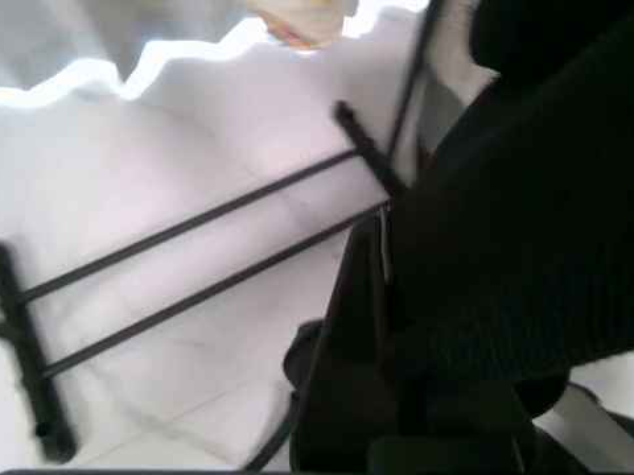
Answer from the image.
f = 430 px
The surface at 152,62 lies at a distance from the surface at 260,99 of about 27.7 cm.
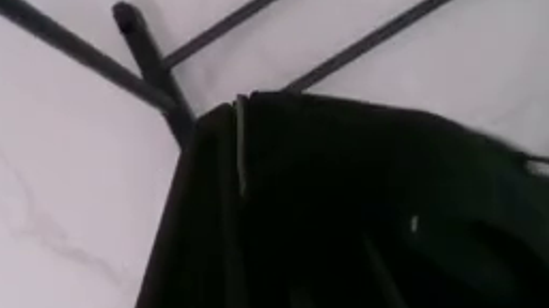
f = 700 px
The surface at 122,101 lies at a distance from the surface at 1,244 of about 31.2 cm.
